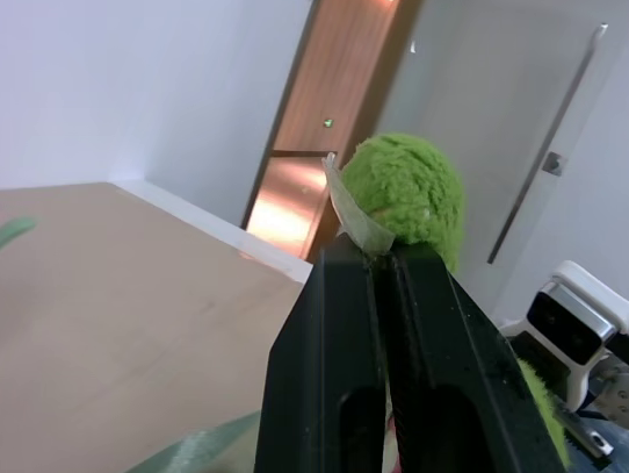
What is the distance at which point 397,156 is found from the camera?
0.094 meters

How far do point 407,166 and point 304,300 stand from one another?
0.037 meters

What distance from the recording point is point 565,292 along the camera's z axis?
0.848 feet

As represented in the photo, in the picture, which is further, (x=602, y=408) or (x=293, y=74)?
(x=293, y=74)

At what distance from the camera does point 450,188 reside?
0.311 ft

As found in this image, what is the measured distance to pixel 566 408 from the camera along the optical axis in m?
0.273

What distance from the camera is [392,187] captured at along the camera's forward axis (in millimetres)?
91

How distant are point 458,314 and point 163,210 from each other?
0.765 metres

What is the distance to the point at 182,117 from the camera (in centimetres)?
90.2

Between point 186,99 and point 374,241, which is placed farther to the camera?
point 186,99

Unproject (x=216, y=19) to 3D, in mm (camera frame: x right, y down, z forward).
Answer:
(-186, -414, 861)

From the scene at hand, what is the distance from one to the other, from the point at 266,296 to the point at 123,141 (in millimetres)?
417

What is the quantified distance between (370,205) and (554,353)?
225 mm

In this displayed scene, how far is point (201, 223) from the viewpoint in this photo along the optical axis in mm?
785

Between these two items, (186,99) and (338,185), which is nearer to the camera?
(338,185)

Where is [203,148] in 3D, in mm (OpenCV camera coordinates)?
(-240, -193, 1000)

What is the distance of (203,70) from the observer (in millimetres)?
894

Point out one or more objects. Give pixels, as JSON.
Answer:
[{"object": "long bar handle", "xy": [548, 137]}, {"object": "wooden door", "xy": [341, 83]}]
